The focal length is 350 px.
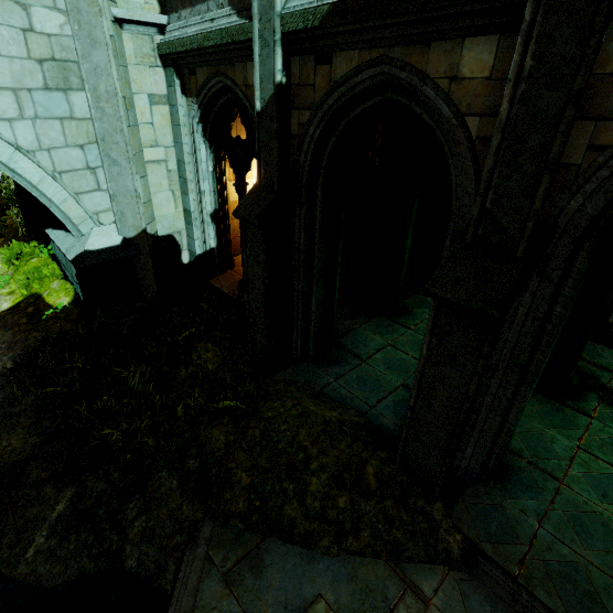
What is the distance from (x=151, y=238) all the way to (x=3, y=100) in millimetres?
3110

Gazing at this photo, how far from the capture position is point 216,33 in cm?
482

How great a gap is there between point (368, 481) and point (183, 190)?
645cm

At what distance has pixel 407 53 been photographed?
3.36m

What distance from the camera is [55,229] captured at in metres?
7.54

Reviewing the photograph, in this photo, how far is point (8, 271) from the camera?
27.9ft

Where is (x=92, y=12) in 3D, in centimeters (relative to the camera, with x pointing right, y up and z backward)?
(-329, 451, -503)

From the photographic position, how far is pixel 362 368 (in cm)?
663

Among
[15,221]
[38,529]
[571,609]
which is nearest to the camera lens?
[571,609]

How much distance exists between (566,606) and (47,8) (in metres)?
10.1

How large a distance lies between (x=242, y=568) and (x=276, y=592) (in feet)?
1.44

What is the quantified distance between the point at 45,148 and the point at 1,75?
1.10m

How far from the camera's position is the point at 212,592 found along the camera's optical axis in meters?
3.78

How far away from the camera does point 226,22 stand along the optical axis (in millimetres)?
4647

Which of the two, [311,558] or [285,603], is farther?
[311,558]

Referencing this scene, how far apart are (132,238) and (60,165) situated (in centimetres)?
172

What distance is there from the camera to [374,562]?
4.11 m

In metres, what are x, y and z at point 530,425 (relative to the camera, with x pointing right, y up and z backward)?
(3.39, -1.78, -5.64)

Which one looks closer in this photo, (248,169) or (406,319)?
(248,169)

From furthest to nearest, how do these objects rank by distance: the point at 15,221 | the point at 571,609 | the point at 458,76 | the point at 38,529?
the point at 15,221, the point at 38,529, the point at 571,609, the point at 458,76

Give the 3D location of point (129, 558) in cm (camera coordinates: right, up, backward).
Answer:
(-212, -298, -423)

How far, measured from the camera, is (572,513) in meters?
4.55

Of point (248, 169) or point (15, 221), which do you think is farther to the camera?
point (15, 221)
